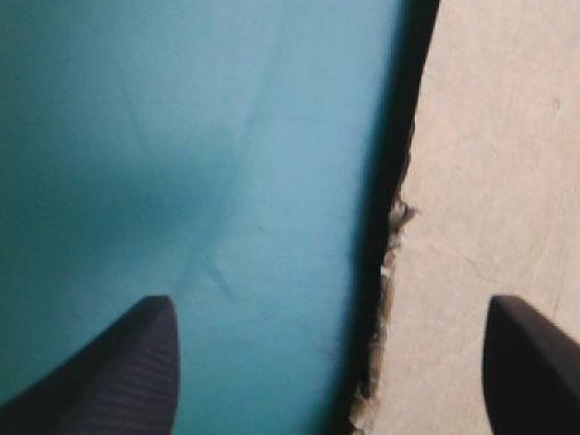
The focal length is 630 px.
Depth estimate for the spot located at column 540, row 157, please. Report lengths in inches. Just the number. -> 10.1
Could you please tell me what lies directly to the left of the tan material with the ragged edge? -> A smooth teal surface is to its left, with a dark strip along the boundary.
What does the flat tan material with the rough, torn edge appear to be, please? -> Cardboard
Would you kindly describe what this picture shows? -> A close-up view shows a teal surface beside a piece of tan cardboard with a ragged edge, with two dark, blurry gripper fingers at the bottom corners.
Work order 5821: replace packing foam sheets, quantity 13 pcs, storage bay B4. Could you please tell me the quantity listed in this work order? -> 13 pcs
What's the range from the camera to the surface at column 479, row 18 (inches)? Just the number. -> 9.0
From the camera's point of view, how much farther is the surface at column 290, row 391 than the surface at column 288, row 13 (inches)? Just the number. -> 1.3
